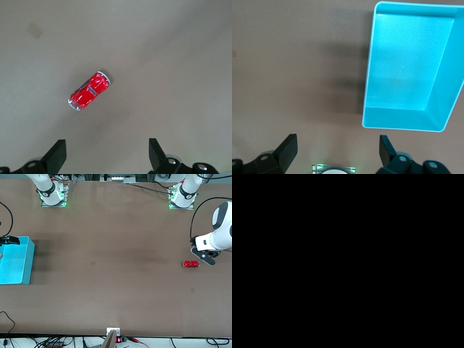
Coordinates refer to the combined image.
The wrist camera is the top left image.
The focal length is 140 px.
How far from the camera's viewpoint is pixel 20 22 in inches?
11.71

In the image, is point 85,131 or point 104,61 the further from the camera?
point 85,131

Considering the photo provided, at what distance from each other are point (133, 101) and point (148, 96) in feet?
0.132

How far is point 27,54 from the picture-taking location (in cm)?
31.9

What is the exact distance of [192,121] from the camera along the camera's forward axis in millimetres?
412

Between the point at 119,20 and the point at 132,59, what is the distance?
9.3cm

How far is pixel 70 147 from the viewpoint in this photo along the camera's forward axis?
1.344 ft

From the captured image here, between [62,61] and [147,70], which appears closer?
[62,61]

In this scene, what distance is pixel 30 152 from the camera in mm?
405

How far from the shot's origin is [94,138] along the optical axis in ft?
1.333

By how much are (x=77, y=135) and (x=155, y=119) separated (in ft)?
0.742

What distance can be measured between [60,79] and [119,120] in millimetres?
190

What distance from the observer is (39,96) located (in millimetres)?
353

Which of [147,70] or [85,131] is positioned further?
[85,131]

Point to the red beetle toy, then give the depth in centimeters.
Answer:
(89, 91), 32.8 centimeters

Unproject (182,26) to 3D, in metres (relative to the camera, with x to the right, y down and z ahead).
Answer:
(0.151, -0.145, 0.323)

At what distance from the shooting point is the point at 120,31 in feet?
1.044

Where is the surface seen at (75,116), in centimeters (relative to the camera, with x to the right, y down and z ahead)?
(-11.2, 7.5, 37.9)
